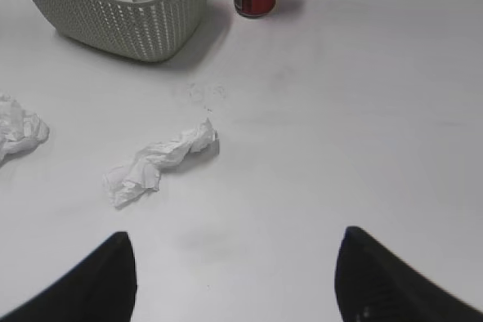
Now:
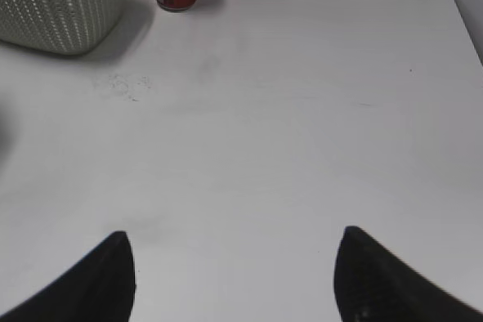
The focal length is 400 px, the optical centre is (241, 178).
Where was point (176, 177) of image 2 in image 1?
[246, 193]
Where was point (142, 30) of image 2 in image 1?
[220, 37]
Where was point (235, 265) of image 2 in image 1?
[301, 291]
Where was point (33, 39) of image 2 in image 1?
[118, 47]
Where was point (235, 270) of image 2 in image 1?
[301, 296]
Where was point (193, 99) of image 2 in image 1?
[266, 111]
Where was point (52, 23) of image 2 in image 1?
[136, 32]
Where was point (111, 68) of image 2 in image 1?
[188, 76]
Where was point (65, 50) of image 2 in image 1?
[147, 57]
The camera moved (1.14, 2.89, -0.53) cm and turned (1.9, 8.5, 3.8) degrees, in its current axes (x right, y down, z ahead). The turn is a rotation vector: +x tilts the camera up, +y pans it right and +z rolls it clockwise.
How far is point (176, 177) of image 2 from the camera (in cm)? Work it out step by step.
Same point in image 1: (246, 193)
Lens distortion: small
Without the rotation = (246, 193) rotated by (-1.9, -8.5, -3.8) degrees = (188, 208)
Shift in y = 208 - 177 = 31 px
Pixels from centre = 208 - 178 = 30 px
Depth = (focal length × move down - pixels from centre × move ahead) / shift = (400 × 2.89 - 30 × (-0.53)) / 31 = (1156 - (-15.9)) / 31 = 1171.9 / 31 = 37.8 cm
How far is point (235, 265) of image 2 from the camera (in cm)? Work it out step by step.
Same point in image 1: (301, 291)
Lens distortion: small
Without the rotation = (301, 291) rotated by (-1.9, -8.5, -3.8) degrees = (249, 302)
Shift in y = 302 - 265 = 37 px
Pixels from centre = 302 - 178 = 124 px
Depth = (focal length × move down - pixels from centre × move ahead) / shift = (400 × 2.89 - 124 × (-0.53)) / 37 = (1156 - (-65.72)) / 37 = 1221.72 / 37 = 33.0 cm
